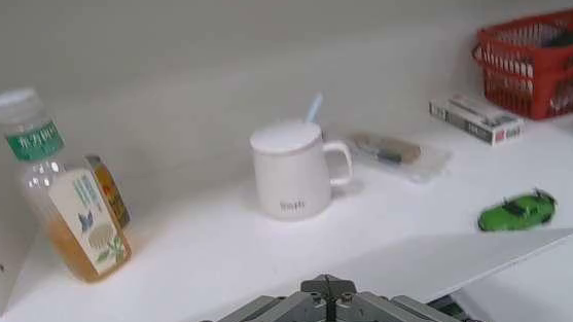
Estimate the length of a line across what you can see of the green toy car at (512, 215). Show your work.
Physical span ≈ 8.7 cm
Edges: (479, 226), (556, 202)
Span in the image = √((556 − 479)² + (226 − 202)²) = 81 px
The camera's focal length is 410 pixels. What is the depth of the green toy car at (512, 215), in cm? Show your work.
Distance = focal length × physical span ÷ span in the image = 410 × 8.7 ÷ 81 = 44.0 cm
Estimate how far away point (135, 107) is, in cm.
58.3
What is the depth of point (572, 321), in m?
0.332
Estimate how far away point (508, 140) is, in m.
0.590
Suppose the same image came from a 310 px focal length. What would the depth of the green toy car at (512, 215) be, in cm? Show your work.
Distance = focal length × physical span ÷ span in the image = 310 × 8.7 ÷ 81 = 33.3 cm
